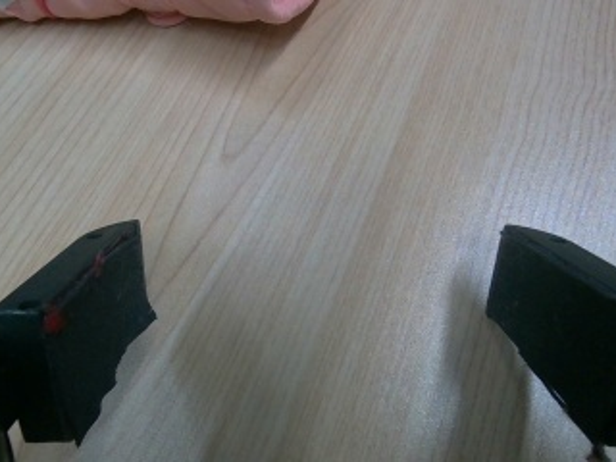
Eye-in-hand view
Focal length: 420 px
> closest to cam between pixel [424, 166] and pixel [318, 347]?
Pretty sure it's pixel [318, 347].
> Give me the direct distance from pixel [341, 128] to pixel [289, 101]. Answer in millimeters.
About 21 millimetres.
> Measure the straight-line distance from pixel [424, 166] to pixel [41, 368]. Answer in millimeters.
It's about 106 millimetres.
